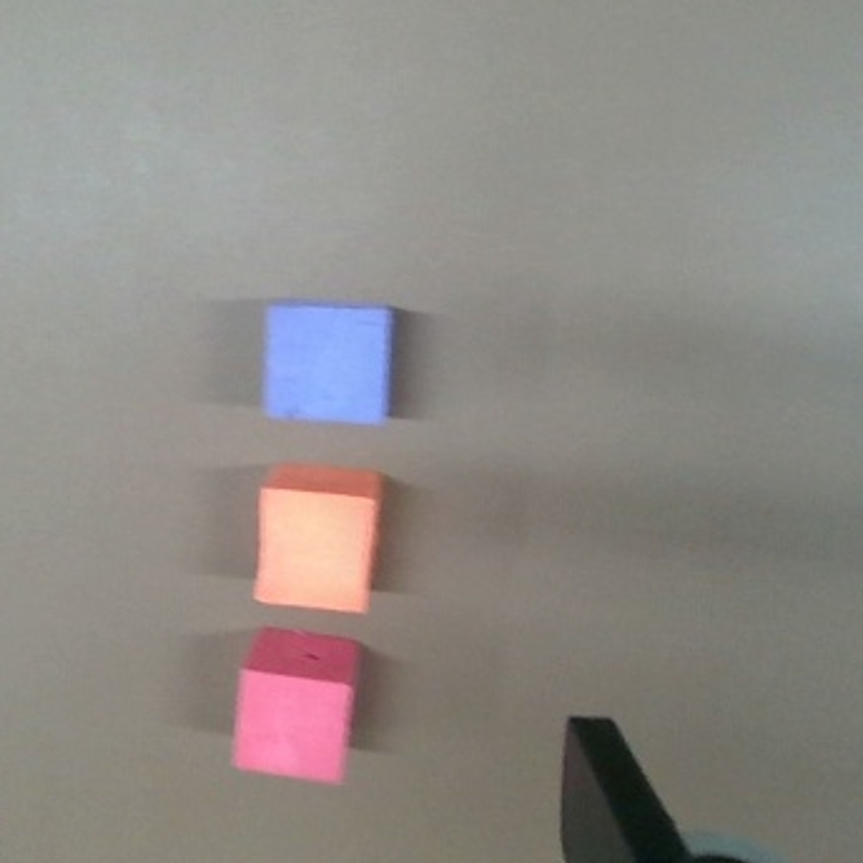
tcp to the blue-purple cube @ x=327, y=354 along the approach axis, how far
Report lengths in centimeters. Looks like 33.9 centimeters.
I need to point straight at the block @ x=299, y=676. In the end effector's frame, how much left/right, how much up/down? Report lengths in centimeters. In the gripper frame, pointing the fingers straight at the block @ x=299, y=676 calls for a shift of 1.2 centimeters to the left and 11.7 centimeters down.
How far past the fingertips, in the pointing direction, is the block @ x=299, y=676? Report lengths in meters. Approx. 0.355 meters.
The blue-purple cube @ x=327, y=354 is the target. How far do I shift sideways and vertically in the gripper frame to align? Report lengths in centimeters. Move the gripper 0.4 centimeters to the right and 5.8 centimeters up.
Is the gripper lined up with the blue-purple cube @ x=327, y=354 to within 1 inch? Nope
